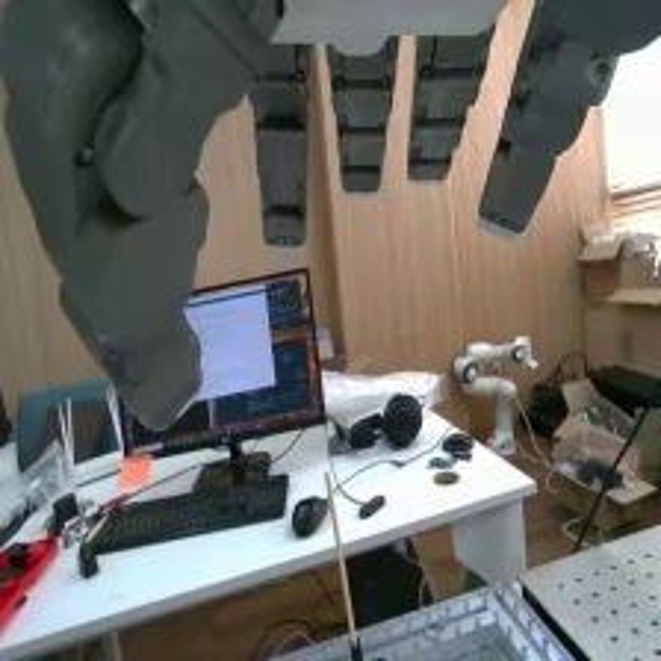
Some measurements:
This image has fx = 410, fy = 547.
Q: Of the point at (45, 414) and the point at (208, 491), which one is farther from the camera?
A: the point at (45, 414)
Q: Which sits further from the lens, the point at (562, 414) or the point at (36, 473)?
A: the point at (562, 414)
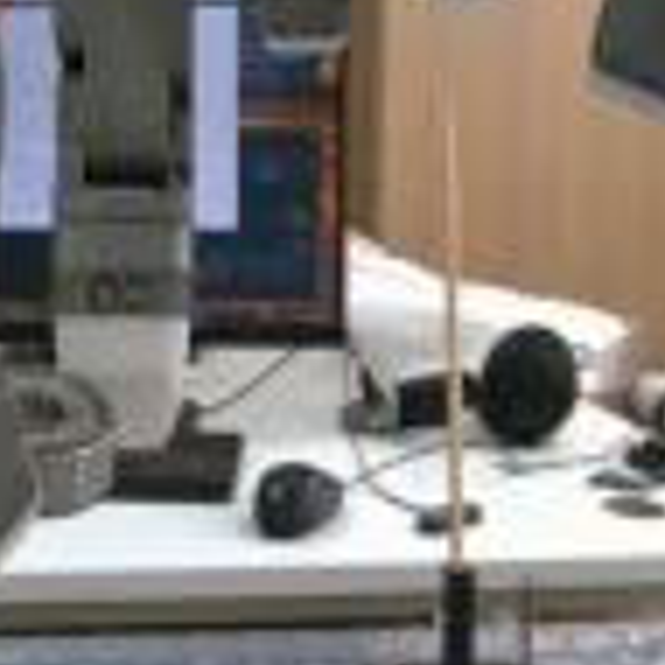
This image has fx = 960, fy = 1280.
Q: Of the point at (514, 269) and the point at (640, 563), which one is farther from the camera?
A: the point at (514, 269)
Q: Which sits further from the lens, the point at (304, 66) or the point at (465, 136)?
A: the point at (465, 136)
